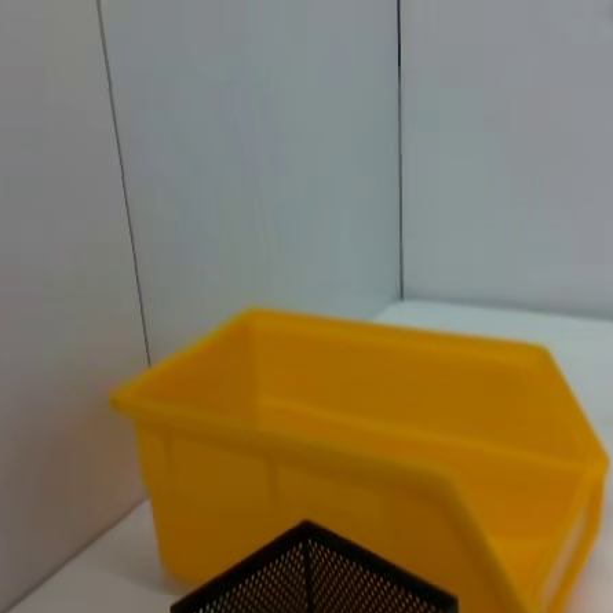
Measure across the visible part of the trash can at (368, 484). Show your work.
Actual span ≈ 24.3 cm
Edge pixels: (138, 456), (601, 514)
Span in pixels = √((601 − 138)² + (514 − 456)²) = 467 px
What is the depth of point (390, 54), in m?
0.79
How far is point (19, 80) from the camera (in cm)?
43.4
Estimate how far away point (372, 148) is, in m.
0.78
